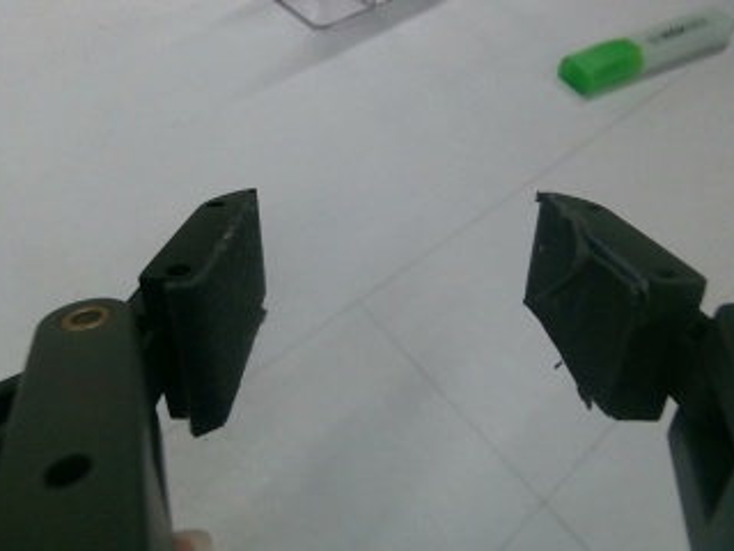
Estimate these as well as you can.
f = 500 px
The camera sees the point at (636,152) at a depth of 25 centimetres.
Taking depth into account, the point at (409,515) and the point at (313,352) are 6 centimetres apart.
The Euclidean distance from the point at (652,42) to the point at (326,83) measures 18 centimetres.
